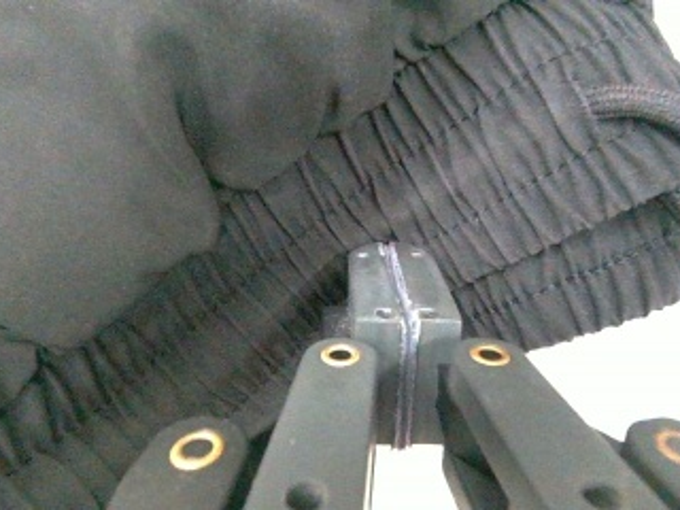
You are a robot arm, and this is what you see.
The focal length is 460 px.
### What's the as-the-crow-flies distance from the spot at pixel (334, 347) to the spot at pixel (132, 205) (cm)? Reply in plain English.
Roughly 5.1 cm in a straight line.

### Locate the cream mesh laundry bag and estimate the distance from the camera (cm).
I don't see the cream mesh laundry bag anywhere in the frame.

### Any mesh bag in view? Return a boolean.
False

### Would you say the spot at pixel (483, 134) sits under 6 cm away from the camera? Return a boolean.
False

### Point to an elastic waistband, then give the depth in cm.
(483, 200), 9.2 cm

